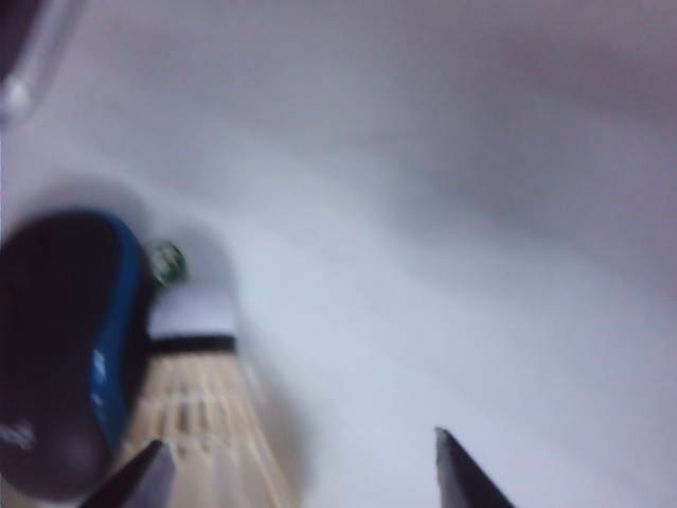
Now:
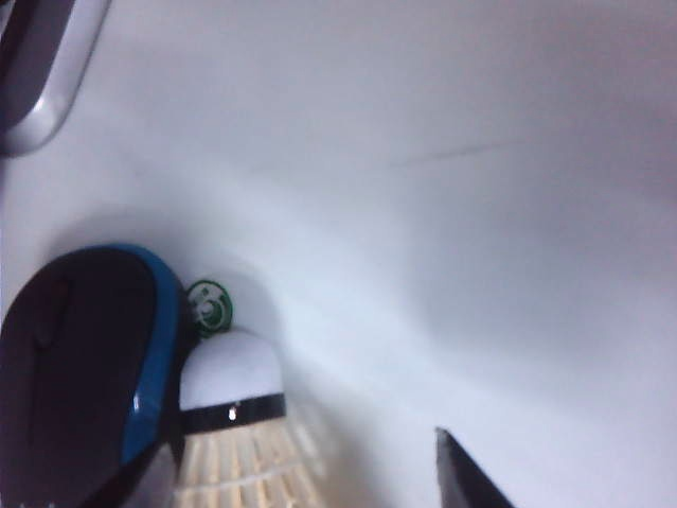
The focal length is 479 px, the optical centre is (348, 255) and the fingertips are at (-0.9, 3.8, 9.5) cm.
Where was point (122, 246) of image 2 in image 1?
[89, 212]
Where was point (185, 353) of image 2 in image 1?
[149, 295]
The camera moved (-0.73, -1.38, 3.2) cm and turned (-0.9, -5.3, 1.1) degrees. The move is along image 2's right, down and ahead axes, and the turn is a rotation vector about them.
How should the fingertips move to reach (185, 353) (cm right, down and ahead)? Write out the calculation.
In image 1: (149, 295)
Lens distortion: small
Without the rotation = (149, 295) rotated by (0.9, 5.3, -1.1) degrees = (200, 290)
Parallax in y = 290 − 353 = -63 px
Pixels from centre = 290 − 255 = 35 px
Depth = (focal length × move down − pixels from centre × move ahead) ÷ parallax = (479 × (-1.38) − 35 × 3.2) ÷ (-63) = (-661.02 − 112) ÷ (-63) = -773.02 ÷ (-63) = 12.3 cm
Right of the camera = (x − centre x) × depth ÷ focal length = (185 − 348) × 12.3 ÷ 479 = -4.2 cm
Down from the camera = (y − centre y) × depth ÷ focal length = (353 − 255) × 12.3 ÷ 479 = 2.5 cm
Offset = (right, down, depth) − fingertips = (-4.2, 2.5, 12.3) − (-0.9, 3.8, 9.5) = (-3.3, -1.3, 2.8) cm
Between the fingers? no
